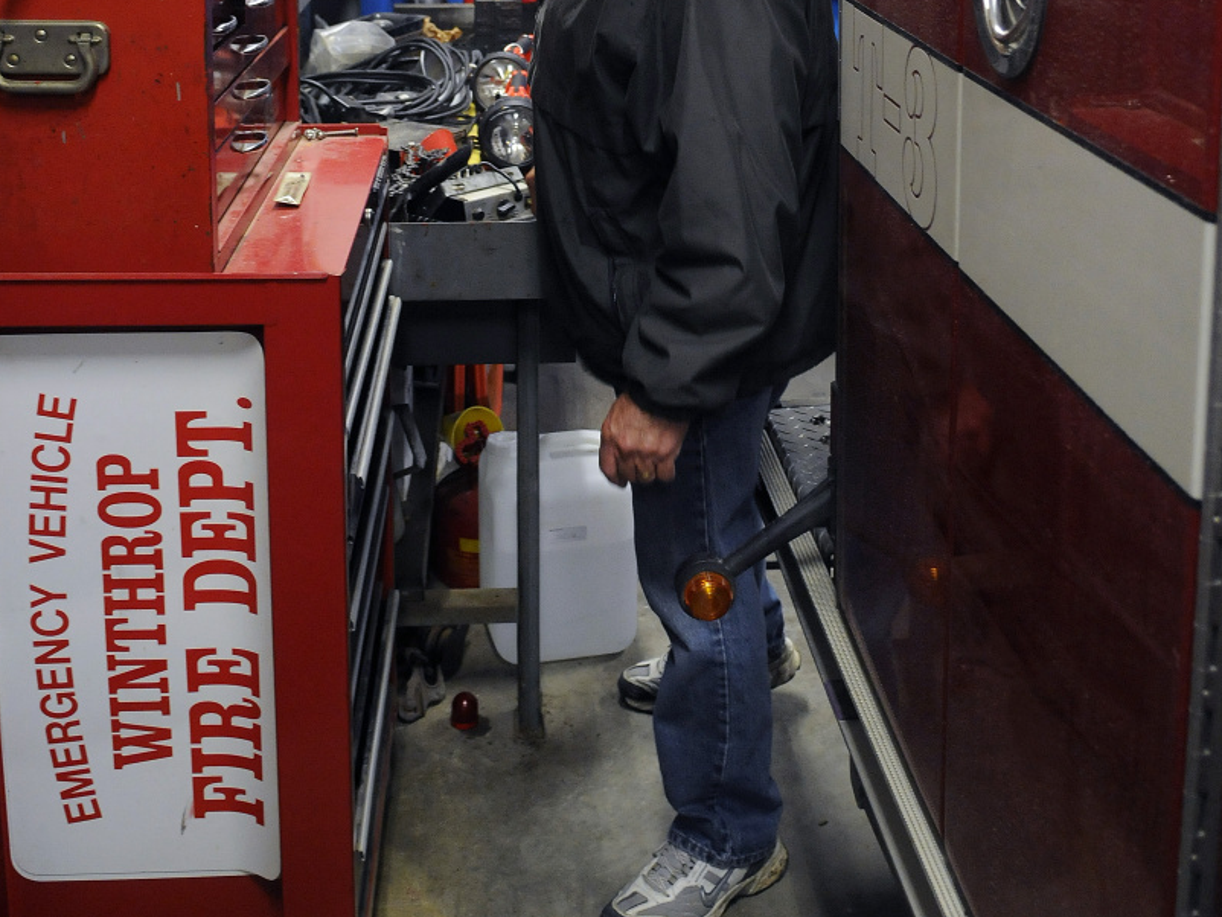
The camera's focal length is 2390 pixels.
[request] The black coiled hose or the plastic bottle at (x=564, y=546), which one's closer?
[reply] plastic bottle
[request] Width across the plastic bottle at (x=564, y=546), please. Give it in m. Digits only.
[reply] 0.23
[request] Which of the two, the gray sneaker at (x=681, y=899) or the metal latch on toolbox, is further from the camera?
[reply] gray sneaker
